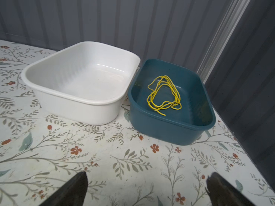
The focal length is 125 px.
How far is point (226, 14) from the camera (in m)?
0.42
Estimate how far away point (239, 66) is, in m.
0.39
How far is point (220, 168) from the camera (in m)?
0.23
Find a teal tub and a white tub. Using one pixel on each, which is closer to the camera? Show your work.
Teal tub: at (165, 132), depth ≈ 21.4 cm
White tub: at (77, 107), depth ≈ 19.2 cm
Depths: 19.2 < 21.4
Answer: white tub
